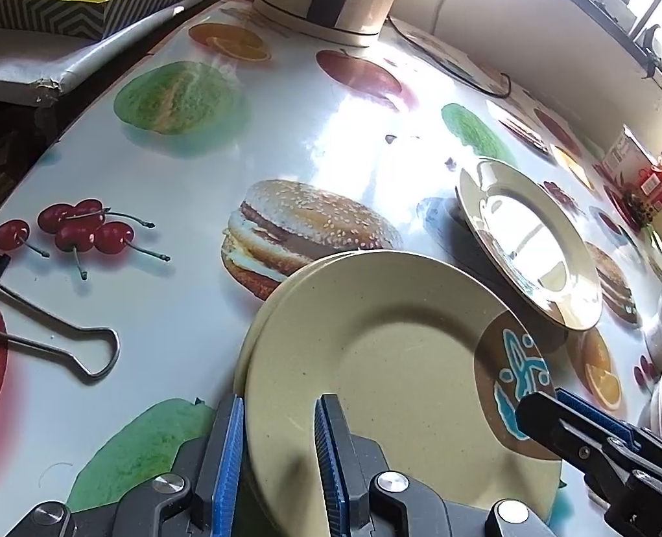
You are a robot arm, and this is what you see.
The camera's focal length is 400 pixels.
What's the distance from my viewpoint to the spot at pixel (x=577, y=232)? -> 29.5 cm.
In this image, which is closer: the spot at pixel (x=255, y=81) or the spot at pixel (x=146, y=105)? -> The spot at pixel (x=146, y=105).
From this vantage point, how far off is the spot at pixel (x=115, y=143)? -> 18.7 cm.
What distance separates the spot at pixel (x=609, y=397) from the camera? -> 22.9 cm.
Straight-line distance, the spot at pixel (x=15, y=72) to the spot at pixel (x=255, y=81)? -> 18.4 cm.
